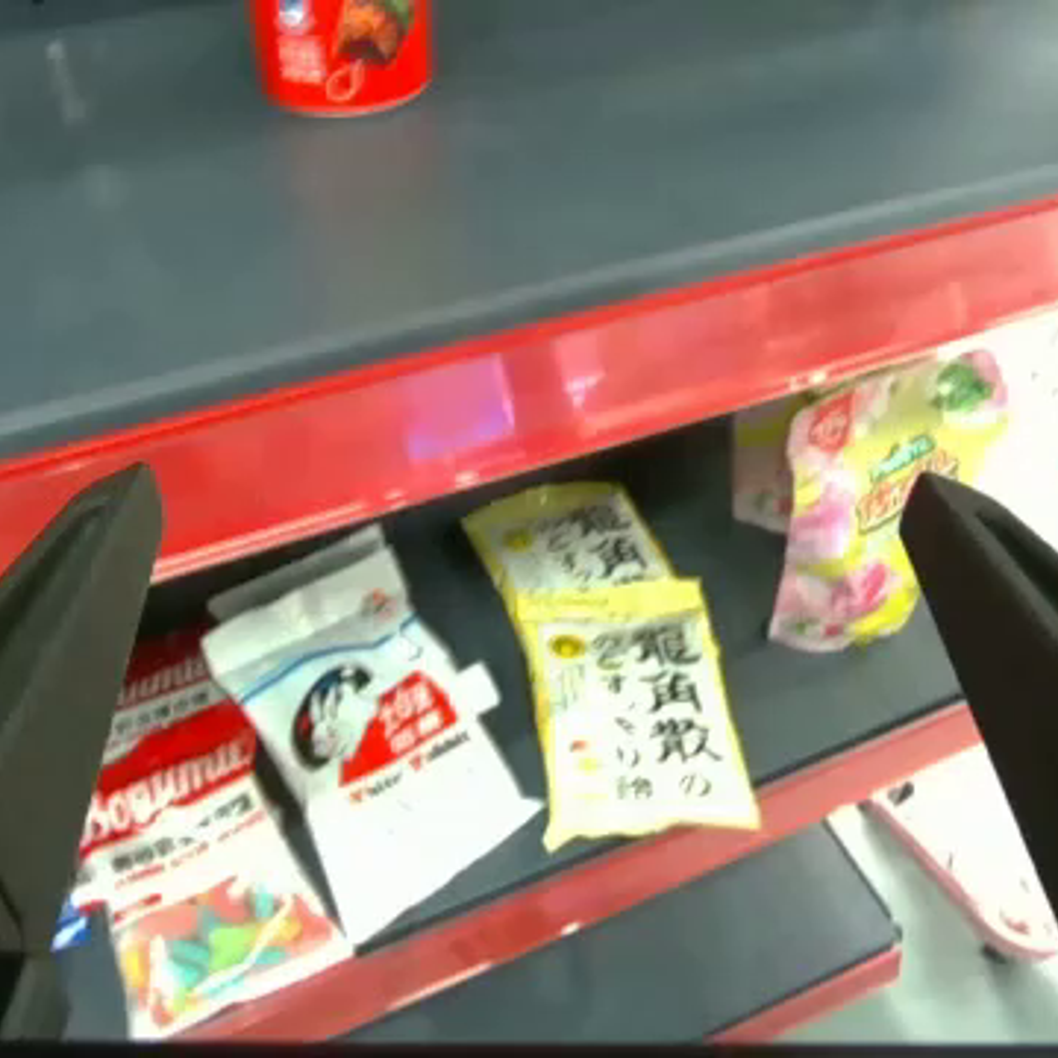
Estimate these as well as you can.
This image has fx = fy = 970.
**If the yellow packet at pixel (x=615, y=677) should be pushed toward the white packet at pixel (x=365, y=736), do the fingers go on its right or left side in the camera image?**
right

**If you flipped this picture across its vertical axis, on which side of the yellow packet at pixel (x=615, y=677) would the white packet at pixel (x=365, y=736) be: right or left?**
right

